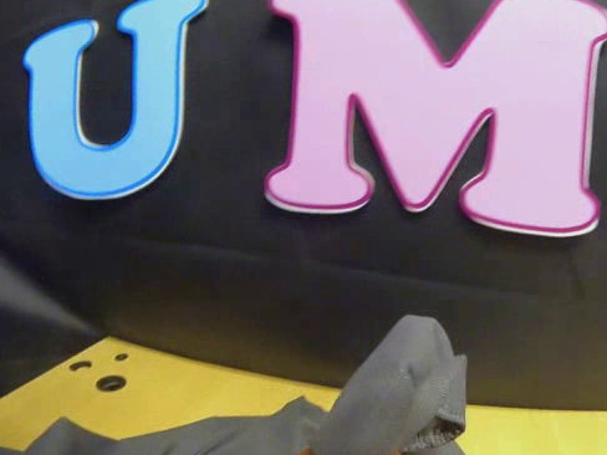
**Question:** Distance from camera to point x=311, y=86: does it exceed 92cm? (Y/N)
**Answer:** N.

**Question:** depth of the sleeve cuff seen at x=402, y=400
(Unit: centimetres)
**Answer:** 12.5cm.

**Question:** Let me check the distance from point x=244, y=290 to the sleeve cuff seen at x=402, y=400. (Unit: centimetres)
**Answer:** 40.6cm.

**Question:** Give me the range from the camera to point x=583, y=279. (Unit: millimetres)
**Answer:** 369mm.

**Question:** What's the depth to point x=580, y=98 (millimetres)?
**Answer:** 310mm.

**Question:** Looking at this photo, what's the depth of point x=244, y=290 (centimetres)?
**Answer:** 51.4cm.

